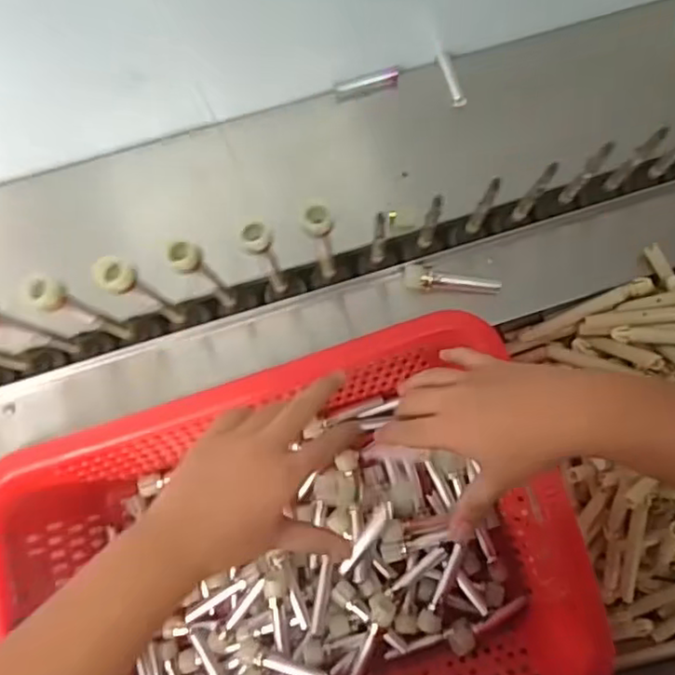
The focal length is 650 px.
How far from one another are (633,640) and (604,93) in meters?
0.596

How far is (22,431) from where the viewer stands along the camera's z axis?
2.622 feet

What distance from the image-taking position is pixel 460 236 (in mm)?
665

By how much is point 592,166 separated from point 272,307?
13.48 inches

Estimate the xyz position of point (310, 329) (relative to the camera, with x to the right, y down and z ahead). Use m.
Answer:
(-0.029, -0.010, 0.737)

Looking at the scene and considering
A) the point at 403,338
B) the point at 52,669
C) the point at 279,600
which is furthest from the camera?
the point at 279,600

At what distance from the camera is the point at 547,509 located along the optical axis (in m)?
0.561

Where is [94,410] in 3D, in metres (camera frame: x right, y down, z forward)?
(-0.284, 0.085, 0.795)

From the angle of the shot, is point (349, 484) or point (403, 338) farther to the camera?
point (349, 484)

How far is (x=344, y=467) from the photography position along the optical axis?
0.726m

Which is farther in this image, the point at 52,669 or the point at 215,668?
the point at 215,668

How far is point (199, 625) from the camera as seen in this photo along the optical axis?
0.715 m

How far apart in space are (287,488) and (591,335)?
373 mm

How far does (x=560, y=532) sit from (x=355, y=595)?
24.1 cm

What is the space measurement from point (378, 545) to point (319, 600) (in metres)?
0.081

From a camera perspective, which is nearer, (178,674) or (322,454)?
(322,454)

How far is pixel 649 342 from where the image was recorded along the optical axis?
607mm

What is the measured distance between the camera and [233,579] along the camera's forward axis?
70.8cm

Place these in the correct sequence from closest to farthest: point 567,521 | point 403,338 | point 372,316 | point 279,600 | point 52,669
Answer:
point 52,669
point 567,521
point 403,338
point 279,600
point 372,316

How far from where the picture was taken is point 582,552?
0.550 m

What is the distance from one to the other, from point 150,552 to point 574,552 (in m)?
0.364

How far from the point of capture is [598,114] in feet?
2.423

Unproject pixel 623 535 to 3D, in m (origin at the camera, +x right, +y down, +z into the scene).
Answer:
(0.280, 0.194, 0.616)
